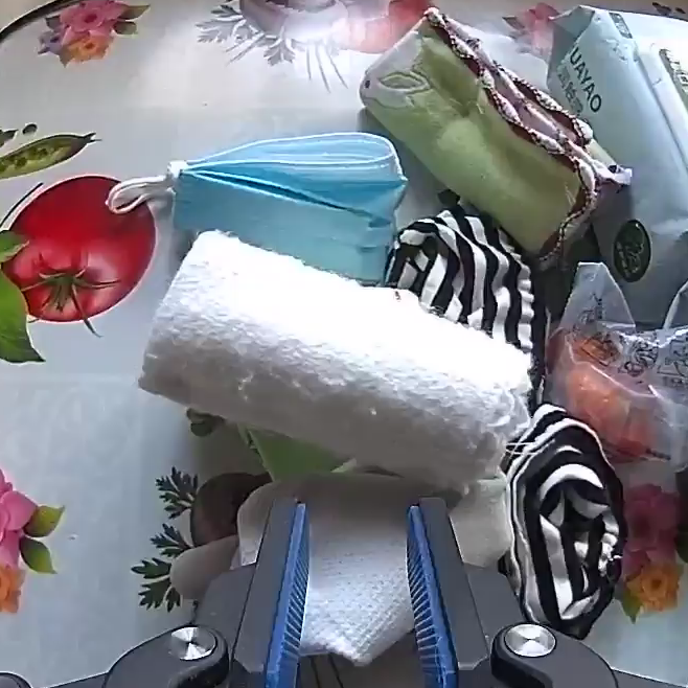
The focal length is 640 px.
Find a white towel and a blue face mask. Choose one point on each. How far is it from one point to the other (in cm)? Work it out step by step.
White towel: pixel (265, 340), depth ≈ 16.6 cm
Blue face mask: pixel (317, 199), depth ≈ 22.7 cm
Difference in the image plane ≈ 5.3 cm
Depth difference = 22.7 − 16.6 = 6.1 cm
Straight-line distance = √(difference in the image plane² + depth difference²) = √(5.3² + 6.1²) = 8.1 cm
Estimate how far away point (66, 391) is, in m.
0.227
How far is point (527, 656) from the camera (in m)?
0.075
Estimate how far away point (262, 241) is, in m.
0.234
